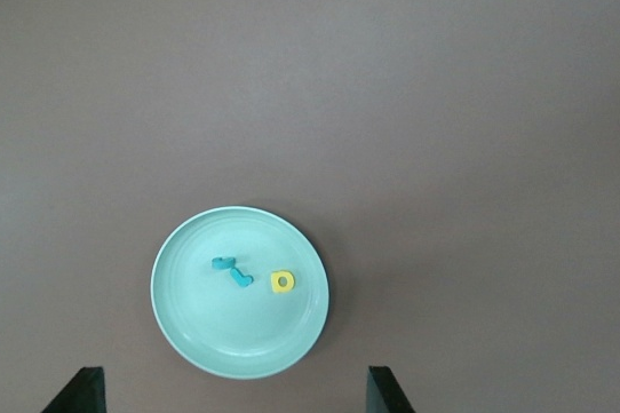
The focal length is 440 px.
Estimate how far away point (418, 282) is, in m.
0.48
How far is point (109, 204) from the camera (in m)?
0.51
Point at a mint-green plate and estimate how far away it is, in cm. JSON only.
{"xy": [247, 332], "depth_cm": 50.8}
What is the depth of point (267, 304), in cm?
50.1
